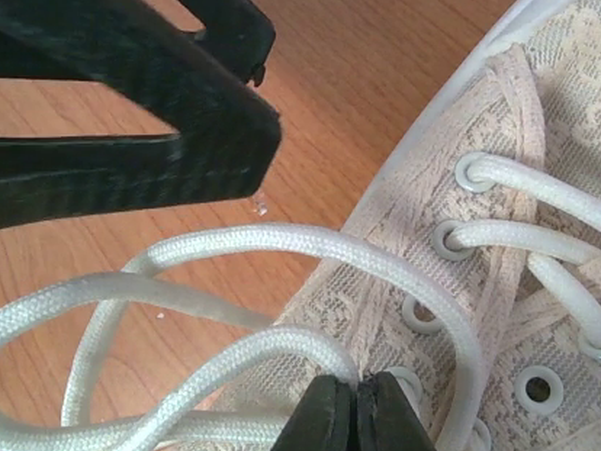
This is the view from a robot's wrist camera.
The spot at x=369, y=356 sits 10 centimetres from the camera.
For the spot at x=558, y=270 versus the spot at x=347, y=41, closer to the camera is the spot at x=558, y=270.
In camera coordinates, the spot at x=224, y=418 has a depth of 10 centimetres.
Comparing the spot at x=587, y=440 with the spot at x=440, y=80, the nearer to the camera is the spot at x=587, y=440.
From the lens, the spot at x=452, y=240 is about 11 centimetres away.
